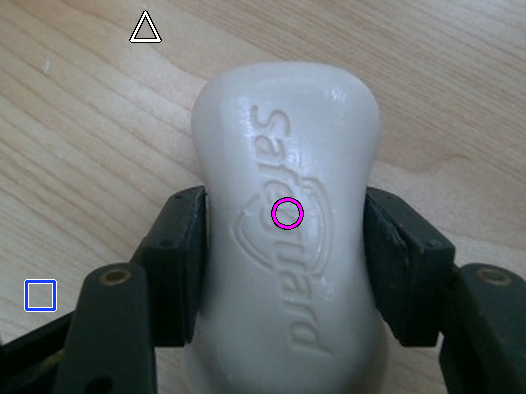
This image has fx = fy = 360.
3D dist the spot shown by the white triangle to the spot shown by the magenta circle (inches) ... 3.5
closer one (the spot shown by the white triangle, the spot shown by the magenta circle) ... spot shown by the magenta circle
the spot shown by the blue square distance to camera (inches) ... 4.2
